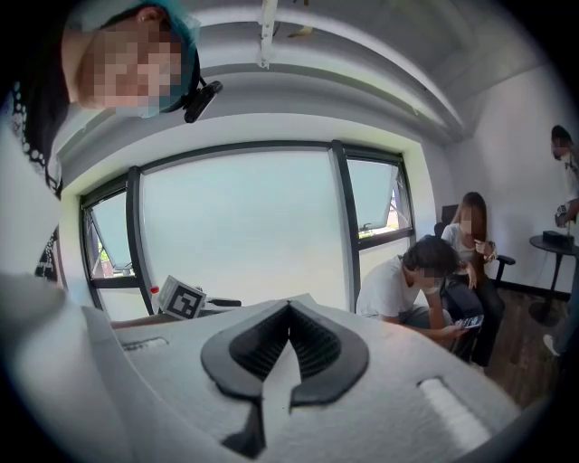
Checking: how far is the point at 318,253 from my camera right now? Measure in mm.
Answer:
About 1063 mm.
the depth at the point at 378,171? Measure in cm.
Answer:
About 126.7 cm.
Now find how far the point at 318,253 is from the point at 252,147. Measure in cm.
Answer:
About 94.1 cm.
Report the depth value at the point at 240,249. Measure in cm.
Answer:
About 93.2 cm.
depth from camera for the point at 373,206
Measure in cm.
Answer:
About 136.9 cm.
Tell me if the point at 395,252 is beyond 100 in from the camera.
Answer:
No.
